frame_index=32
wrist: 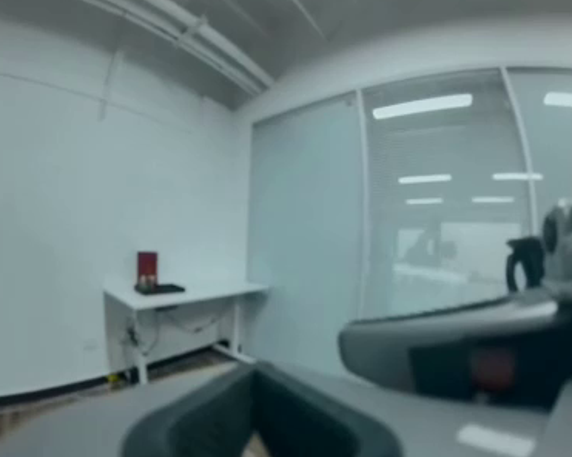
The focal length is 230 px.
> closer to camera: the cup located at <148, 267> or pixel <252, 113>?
the cup located at <148, 267>
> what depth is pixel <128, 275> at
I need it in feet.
5 ft
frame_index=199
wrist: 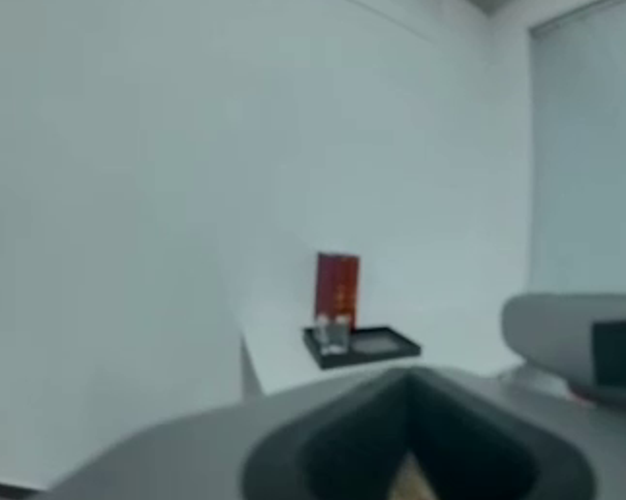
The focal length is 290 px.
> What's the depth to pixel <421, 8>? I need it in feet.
4 ft
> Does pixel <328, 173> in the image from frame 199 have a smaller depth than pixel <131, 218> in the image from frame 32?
yep
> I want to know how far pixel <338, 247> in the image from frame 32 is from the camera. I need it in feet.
6 ft
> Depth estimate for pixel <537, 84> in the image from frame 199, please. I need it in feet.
3 ft
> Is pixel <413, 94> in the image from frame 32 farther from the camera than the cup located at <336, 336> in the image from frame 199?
yep
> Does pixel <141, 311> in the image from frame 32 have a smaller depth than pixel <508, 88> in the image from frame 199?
nope
